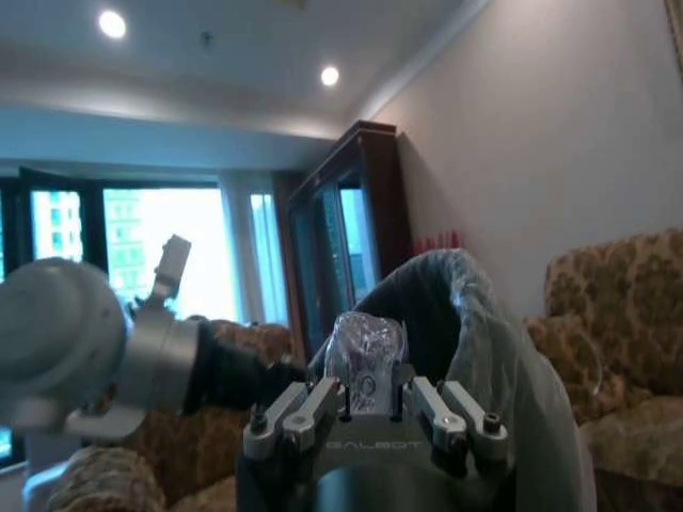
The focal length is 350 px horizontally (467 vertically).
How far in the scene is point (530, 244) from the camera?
2186 millimetres

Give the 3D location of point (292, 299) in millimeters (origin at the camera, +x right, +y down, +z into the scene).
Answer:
(-628, 345, 4276)

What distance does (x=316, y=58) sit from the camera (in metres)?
2.901

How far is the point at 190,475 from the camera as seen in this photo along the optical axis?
5.114ft

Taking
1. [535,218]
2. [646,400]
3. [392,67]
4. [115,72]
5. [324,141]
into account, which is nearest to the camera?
[646,400]

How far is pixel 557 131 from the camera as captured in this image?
202.6 centimetres

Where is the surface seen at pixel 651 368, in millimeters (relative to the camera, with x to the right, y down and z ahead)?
(1269, 331, 1417)

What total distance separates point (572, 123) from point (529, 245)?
579 mm

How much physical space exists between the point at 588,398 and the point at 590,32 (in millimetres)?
1488

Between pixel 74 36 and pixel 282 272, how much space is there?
2.565m

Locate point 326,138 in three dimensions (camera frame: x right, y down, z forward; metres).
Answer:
(-0.187, -0.965, 3.610)

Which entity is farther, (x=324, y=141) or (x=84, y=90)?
(x=324, y=141)

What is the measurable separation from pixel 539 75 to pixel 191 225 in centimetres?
342.0

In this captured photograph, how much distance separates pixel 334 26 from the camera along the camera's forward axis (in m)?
2.624

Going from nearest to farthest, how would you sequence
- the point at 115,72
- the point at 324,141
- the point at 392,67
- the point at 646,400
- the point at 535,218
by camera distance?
the point at 646,400, the point at 535,218, the point at 115,72, the point at 392,67, the point at 324,141

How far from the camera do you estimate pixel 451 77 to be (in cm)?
263.4

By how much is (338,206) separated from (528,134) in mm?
1652

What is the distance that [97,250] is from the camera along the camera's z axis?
3277 millimetres

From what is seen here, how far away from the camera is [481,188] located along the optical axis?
246.7 centimetres

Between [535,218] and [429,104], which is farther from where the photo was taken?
[429,104]

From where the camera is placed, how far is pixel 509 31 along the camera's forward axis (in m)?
2.237

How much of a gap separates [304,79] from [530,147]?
6.327ft

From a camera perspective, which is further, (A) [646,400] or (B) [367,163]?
(B) [367,163]
